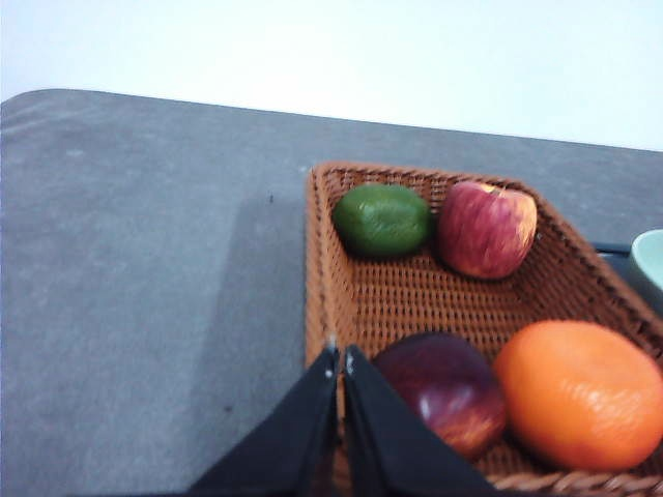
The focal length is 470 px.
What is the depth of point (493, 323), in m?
0.33
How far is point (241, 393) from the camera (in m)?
0.27
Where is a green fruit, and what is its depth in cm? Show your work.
Location: (380, 220)
Endpoints: (382, 184), (382, 256)
Apparent span = 256 − 184 = 72 px
True span ≈ 5.5 cm
Depth = focal length × true span ÷ apparent span = 470 × 5.5 ÷ 72 = 35.9 cm
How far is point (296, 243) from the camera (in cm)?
40.4
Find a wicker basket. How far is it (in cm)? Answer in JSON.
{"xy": [367, 302], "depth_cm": 32.9}
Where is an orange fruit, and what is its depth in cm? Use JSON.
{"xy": [583, 390], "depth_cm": 20.8}
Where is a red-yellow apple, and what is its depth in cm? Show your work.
Location: (487, 223)
Endpoints: (438, 220), (531, 241)
Apparent span = √((531 − 438)² + (241 − 220)²) = 95 px
True span ≈ 6.8 cm
Depth = focal length × true span ÷ apparent span = 470 × 6.8 ÷ 95 = 33.6 cm
